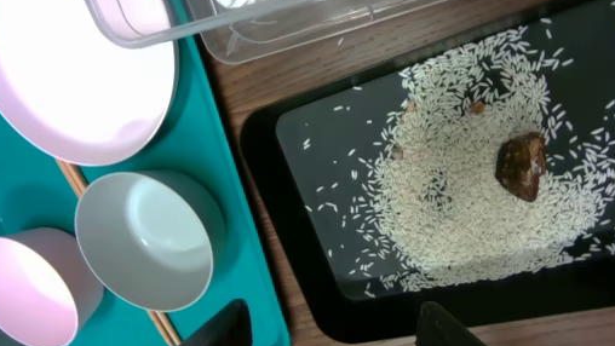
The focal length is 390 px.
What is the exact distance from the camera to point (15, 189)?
0.40 meters

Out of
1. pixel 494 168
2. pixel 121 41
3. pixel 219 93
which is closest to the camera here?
pixel 121 41

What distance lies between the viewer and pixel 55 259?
0.36m

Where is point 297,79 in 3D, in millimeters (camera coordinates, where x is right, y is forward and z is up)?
(-7, 284, 67)

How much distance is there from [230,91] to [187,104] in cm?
3.9

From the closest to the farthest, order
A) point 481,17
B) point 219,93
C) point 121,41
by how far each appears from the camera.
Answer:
point 121,41 < point 481,17 < point 219,93

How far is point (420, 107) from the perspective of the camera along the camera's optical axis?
0.26m

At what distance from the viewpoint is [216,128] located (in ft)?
1.02

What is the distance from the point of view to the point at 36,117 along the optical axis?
341 mm

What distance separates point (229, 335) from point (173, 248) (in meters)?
0.30

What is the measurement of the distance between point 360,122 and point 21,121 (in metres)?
0.28

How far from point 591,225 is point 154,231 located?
1.133ft

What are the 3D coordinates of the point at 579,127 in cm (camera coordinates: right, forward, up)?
(17.2, 23.6, 2.9)

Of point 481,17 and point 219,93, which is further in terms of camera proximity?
point 219,93

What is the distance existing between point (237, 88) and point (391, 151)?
12.4 centimetres

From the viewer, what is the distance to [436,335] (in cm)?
7.6

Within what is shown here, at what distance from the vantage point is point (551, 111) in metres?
0.24

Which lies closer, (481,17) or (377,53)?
(481,17)

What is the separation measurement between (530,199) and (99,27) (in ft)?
0.84

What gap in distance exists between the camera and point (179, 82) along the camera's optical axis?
0.31 m

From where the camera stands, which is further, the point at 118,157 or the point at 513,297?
the point at 118,157

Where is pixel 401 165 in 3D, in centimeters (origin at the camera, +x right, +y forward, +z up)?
(6.7, 27.6, 0.6)

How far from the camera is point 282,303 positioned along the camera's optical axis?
35.1 centimetres
